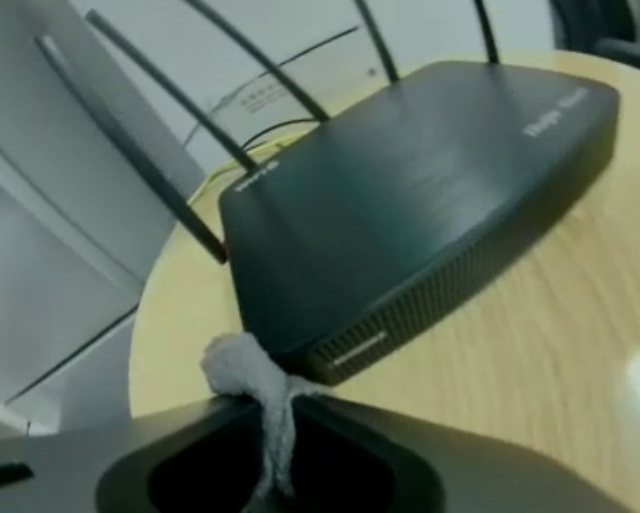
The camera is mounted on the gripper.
Find a router and give the pixel. x=428, y=202
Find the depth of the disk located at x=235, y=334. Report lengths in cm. Disk not visible
